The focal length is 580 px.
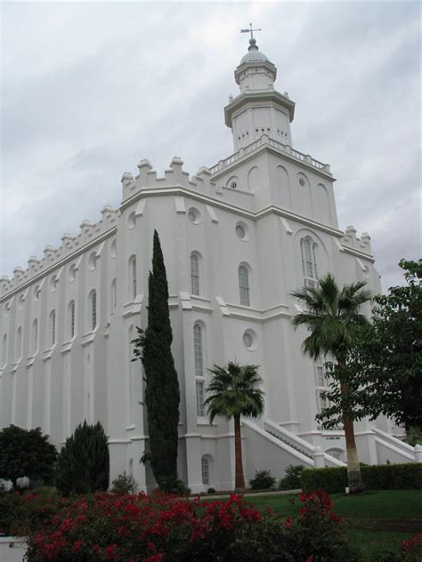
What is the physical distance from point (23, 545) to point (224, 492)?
1709 cm

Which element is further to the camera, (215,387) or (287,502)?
(215,387)

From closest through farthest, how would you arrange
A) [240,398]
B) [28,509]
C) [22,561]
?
[22,561] → [28,509] → [240,398]

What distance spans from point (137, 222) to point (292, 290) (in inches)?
379

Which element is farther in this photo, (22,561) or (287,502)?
(287,502)

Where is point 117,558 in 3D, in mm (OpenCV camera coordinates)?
(-1226, 3632, 7609)

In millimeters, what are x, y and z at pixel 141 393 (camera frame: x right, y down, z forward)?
(-3376, 5440, 28156)

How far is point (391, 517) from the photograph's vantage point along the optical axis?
1485 cm

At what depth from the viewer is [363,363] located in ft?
49.4

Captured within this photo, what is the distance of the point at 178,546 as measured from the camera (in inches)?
298

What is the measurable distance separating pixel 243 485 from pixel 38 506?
14591 mm

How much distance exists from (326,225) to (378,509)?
24.6 meters

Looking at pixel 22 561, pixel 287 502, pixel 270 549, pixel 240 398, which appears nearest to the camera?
pixel 270 549

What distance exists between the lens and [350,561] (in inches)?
285

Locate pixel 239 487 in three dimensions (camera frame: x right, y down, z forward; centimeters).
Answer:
(126, 903, 2542)

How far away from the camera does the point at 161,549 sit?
7.59m

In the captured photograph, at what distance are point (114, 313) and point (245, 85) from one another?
2050 centimetres

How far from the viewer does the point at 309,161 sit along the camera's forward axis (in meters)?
39.6

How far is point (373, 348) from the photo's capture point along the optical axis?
14539 mm

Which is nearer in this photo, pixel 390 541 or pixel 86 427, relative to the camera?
pixel 390 541

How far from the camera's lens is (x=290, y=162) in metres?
38.1

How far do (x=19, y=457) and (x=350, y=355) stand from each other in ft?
84.3

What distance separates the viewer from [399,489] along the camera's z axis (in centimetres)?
2111
